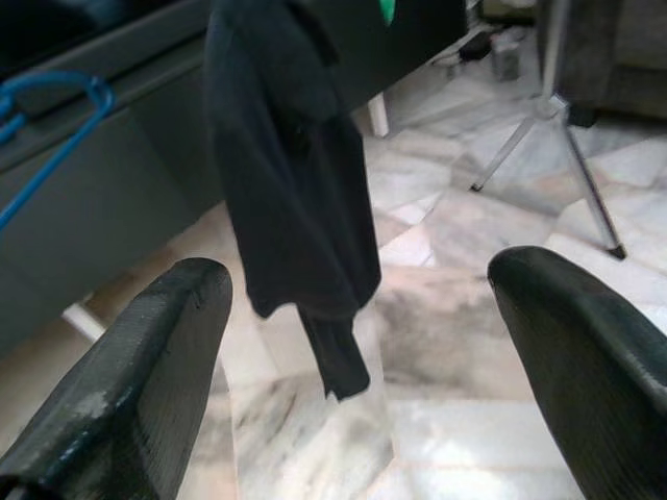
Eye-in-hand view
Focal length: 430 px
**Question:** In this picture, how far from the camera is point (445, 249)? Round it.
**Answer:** 105 cm

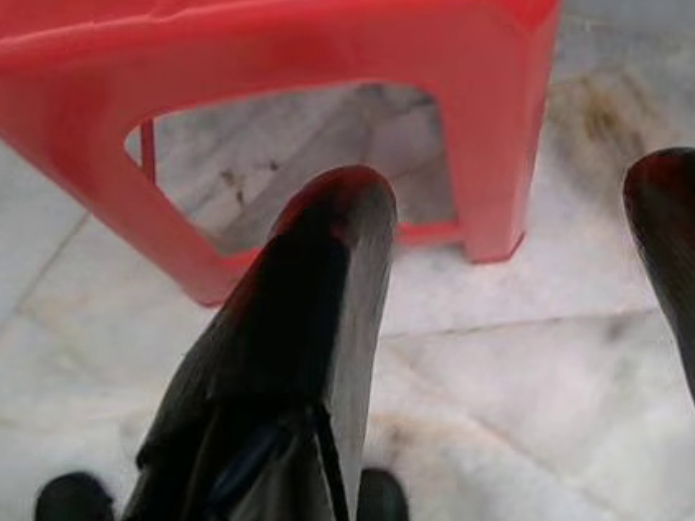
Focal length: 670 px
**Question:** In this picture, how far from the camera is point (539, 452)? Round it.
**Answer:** 61 cm

